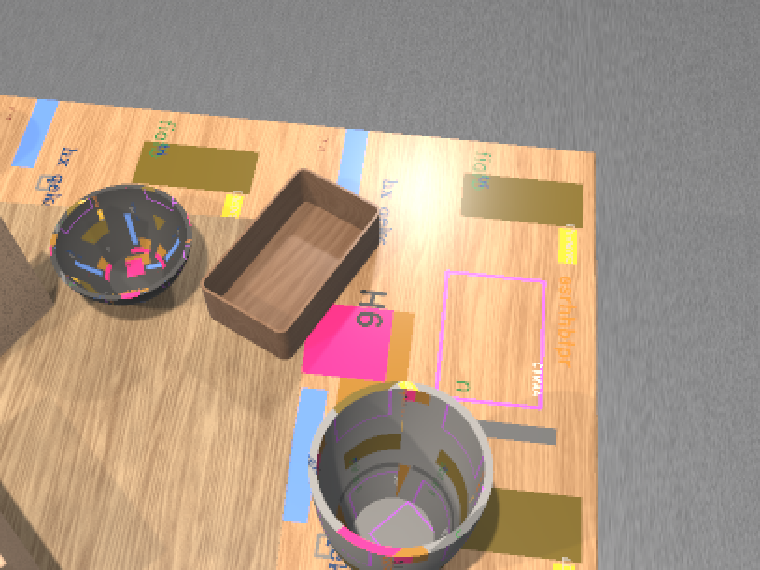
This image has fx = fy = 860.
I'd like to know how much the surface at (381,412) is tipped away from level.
roughly 88 degrees
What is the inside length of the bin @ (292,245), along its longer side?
roughly 0.124 meters
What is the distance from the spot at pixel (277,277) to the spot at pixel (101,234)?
roughly 0.135 meters
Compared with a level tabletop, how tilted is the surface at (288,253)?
roughly 0 degrees
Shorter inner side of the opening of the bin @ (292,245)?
roughly 0.070 meters
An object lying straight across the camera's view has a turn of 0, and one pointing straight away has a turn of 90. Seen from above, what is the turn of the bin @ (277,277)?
roughly 58 degrees
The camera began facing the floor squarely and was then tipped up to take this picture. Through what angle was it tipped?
roughly 32 degrees
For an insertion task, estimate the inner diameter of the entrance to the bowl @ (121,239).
roughly 0.092 meters
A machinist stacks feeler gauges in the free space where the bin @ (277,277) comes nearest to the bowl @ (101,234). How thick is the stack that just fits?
roughly 0.016 meters
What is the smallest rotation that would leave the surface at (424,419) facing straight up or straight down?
roughly 87 degrees
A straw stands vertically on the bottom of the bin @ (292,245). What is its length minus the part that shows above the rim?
roughly 0.038 meters
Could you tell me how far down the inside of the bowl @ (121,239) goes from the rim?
roughly 0.045 meters
